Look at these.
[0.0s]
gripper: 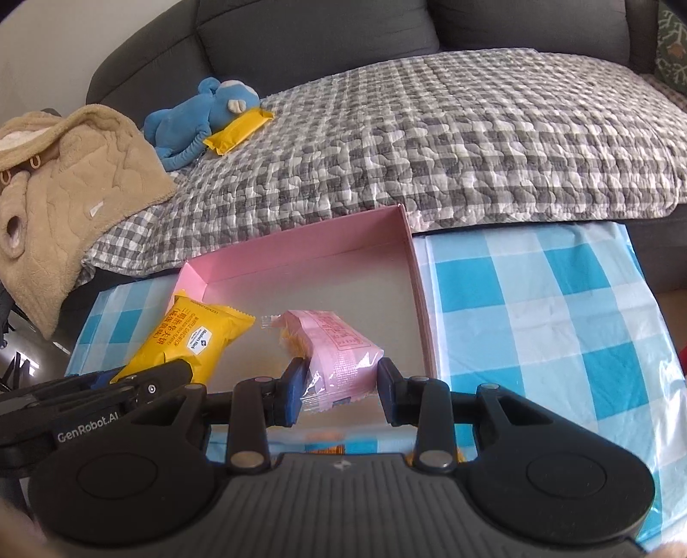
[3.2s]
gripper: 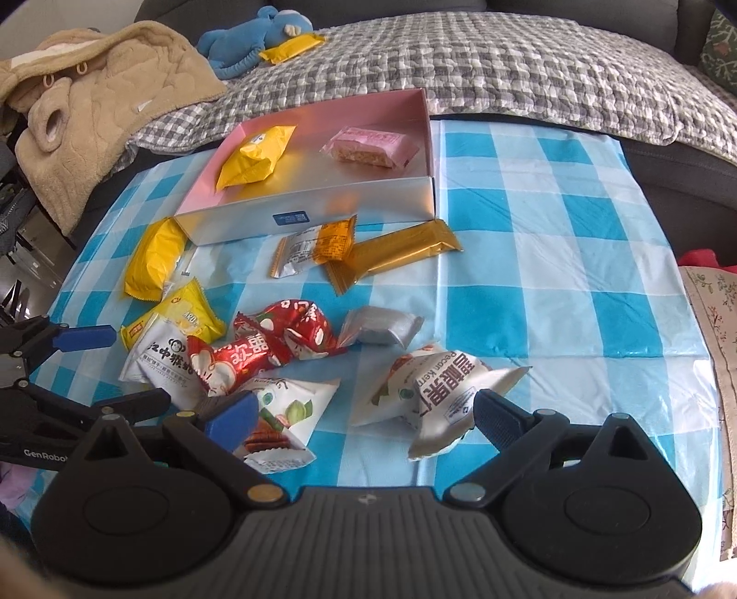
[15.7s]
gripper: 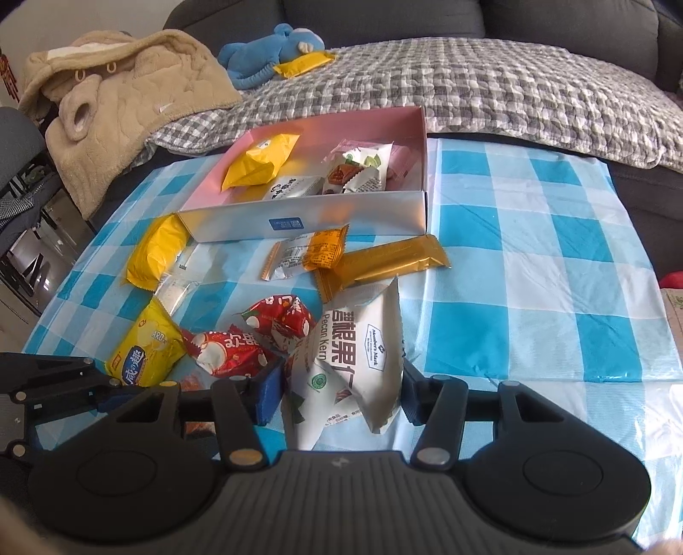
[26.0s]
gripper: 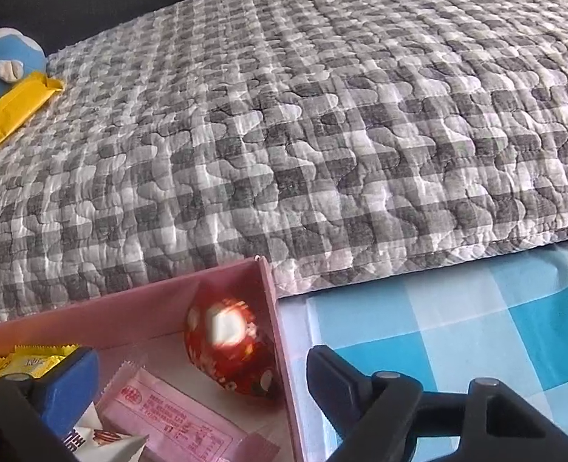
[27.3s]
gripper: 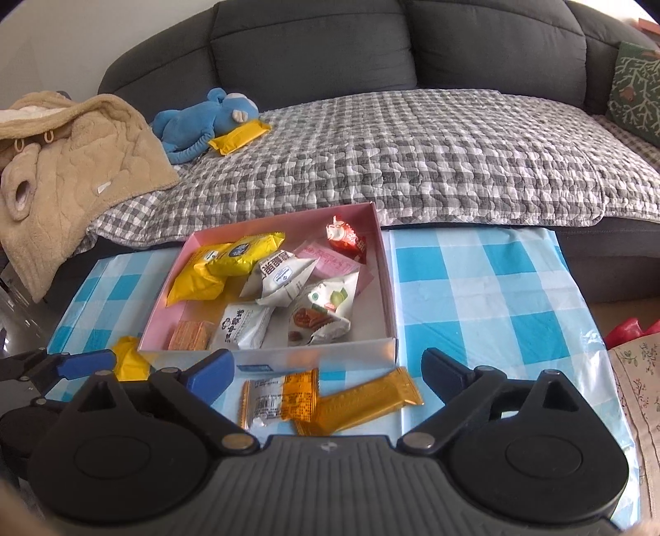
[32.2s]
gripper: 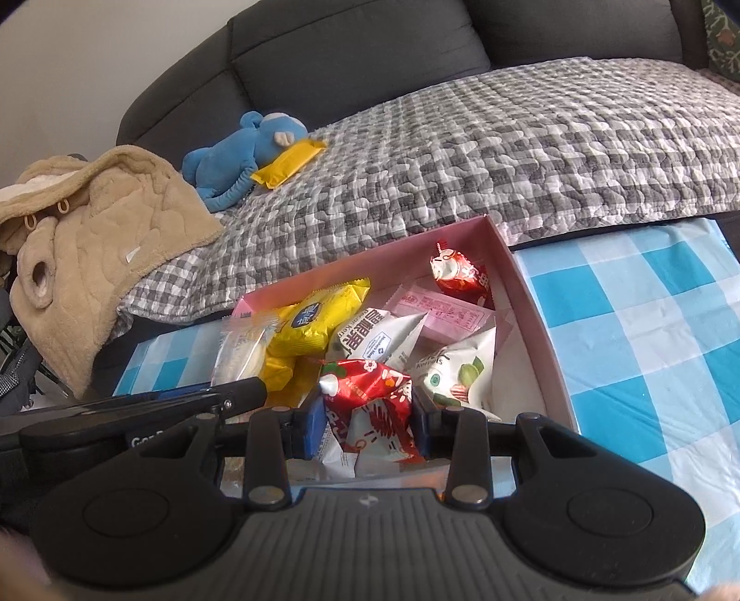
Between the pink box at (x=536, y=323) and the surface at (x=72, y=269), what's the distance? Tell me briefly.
It comes to 0.808 m.
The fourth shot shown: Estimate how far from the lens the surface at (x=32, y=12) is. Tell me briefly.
I'd say 0.586 m.
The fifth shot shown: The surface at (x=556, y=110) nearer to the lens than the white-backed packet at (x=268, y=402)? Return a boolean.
False
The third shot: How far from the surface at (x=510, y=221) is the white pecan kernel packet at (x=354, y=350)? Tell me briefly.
0.215 m or so.
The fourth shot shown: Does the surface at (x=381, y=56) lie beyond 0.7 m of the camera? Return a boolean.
False
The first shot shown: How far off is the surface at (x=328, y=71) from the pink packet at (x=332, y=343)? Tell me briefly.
The distance is about 0.713 m.
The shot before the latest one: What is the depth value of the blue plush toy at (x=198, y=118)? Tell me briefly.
About 0.622 m from the camera.
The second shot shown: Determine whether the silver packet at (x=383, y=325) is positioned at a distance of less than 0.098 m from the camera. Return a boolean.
False
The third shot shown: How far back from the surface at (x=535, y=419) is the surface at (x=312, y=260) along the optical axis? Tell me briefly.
It's 0.176 m deeper.
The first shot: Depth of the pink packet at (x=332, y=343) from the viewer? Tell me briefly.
0.137 m or so.
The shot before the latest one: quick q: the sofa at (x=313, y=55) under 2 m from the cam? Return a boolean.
True
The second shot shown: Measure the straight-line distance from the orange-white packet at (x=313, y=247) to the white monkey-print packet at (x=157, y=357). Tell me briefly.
Estimated: 0.149 m.
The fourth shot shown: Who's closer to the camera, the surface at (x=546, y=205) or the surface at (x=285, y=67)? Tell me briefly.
The surface at (x=546, y=205) is the nearer one.
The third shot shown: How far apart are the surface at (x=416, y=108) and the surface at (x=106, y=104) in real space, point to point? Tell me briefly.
Roughly 0.808 m in a straight line.
